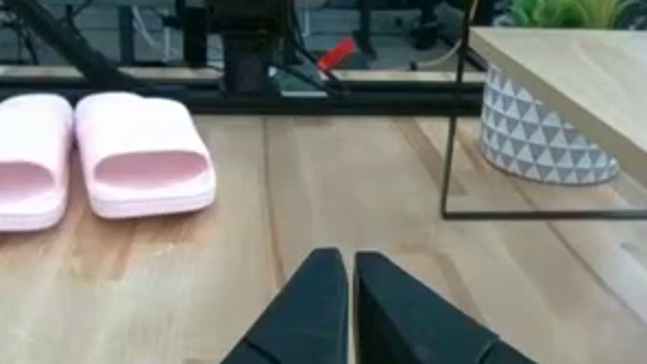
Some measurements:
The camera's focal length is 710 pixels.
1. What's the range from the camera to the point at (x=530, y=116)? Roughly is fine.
0.61 m.
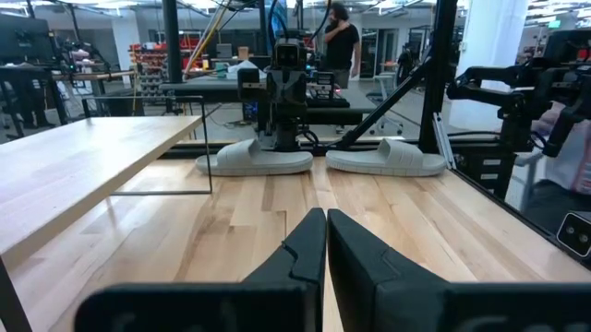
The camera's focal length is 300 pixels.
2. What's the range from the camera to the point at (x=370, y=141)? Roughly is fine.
0.94 m.
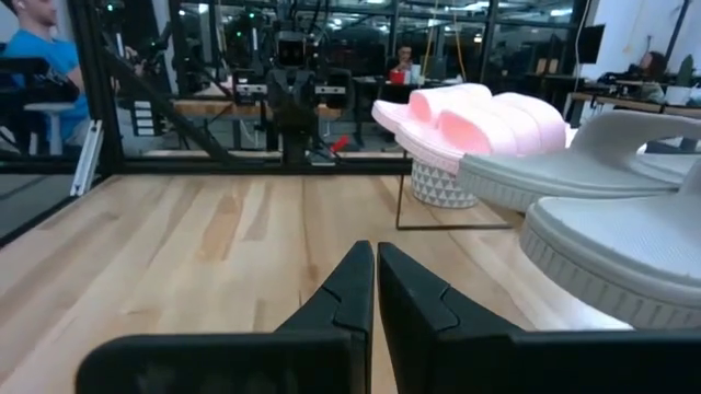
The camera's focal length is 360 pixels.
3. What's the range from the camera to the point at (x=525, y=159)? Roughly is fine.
0.26 m.
